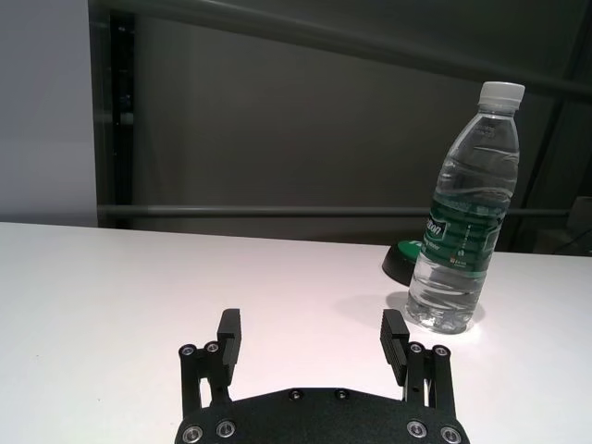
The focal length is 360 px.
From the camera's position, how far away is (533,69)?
1.124 m

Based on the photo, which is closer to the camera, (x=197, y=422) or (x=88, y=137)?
(x=197, y=422)

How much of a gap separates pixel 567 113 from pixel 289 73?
1.064 meters

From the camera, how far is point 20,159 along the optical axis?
409 mm

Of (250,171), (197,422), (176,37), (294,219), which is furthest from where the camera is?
(294,219)

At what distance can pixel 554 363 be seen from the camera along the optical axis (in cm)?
30.9

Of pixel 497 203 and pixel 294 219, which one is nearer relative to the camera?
pixel 497 203

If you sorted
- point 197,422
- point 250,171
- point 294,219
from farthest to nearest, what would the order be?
point 294,219, point 250,171, point 197,422

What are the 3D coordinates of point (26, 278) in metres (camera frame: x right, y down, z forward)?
(-0.236, 0.051, 0.317)

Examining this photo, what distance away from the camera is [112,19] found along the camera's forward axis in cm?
68.7

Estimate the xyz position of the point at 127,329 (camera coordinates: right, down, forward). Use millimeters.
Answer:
(-125, 82, 273)

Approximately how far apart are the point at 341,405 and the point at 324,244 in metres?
0.396

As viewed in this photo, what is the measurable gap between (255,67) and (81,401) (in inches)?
29.25

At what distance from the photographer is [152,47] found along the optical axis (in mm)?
722

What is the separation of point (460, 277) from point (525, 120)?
1.172 m

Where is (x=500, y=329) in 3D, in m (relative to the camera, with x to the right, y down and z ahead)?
(0.202, 0.105, 0.349)

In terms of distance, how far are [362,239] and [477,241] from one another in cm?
80.1

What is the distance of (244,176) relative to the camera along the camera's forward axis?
885 mm

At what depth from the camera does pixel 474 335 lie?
0.333 m

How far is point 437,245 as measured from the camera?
310 millimetres

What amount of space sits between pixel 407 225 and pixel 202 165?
65.5 centimetres

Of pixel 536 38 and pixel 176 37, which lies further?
pixel 536 38

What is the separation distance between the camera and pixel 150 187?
821 mm
